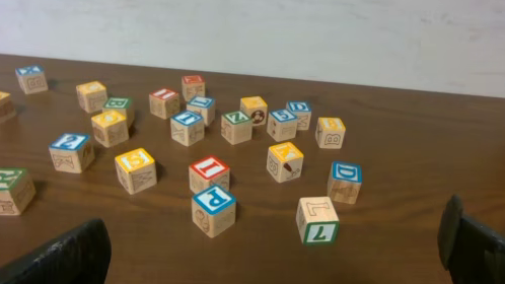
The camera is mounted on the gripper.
1. If the blue-printed cube seen at column 346, row 175 rolls and bumps the green-printed cube seen at column 5, row 191, does the green-printed cube seen at column 5, row 191 get pushed left or right as the camera sees it?
Left.
2. Reading the photo left to right like a line of English text, do you come to the green-printed cube seen at column 5, row 191 before or after the photo's centre?
Before.
3. If someone accidentally deleted half the image and the blue-printed cube seen at column 346, row 175 vanished, which half went, left or right?
Right.
